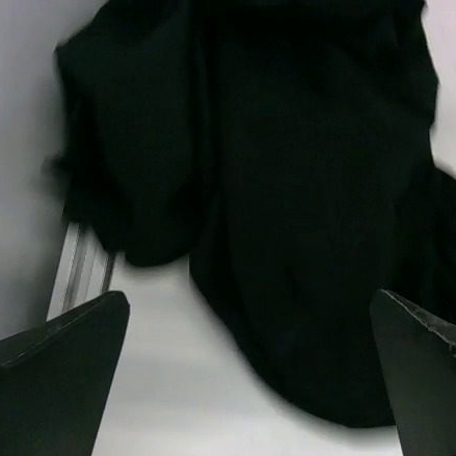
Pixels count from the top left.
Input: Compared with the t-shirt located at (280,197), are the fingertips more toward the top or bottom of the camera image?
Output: bottom
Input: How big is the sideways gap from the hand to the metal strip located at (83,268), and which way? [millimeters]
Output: left by 121 millimeters
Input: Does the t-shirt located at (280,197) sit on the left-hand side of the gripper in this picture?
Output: no
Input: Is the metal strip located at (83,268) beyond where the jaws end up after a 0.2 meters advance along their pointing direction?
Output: no
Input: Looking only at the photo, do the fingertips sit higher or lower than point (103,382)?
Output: higher
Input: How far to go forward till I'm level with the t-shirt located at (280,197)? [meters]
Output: 0.075 meters
